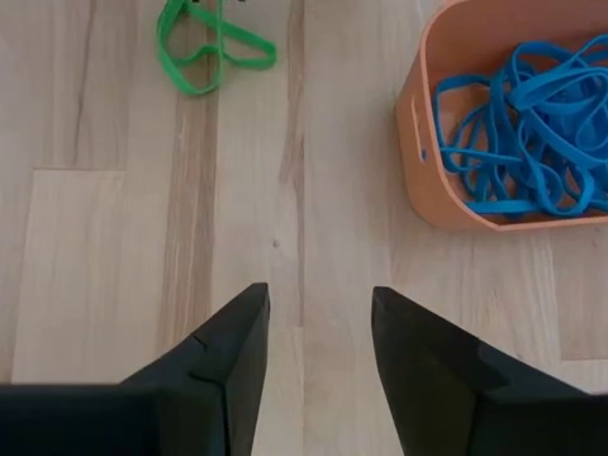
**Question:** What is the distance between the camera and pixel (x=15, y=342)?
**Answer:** 7.5 in or so.

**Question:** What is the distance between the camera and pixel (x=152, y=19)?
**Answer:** 8.8 in or so.

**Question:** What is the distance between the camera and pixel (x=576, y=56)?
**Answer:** 8.2 in or so.

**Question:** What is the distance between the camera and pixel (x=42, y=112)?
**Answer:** 8.2 in or so.

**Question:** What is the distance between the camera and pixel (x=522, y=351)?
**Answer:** 8.8 in or so.

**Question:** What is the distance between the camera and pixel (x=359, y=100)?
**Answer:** 9.2 in or so.

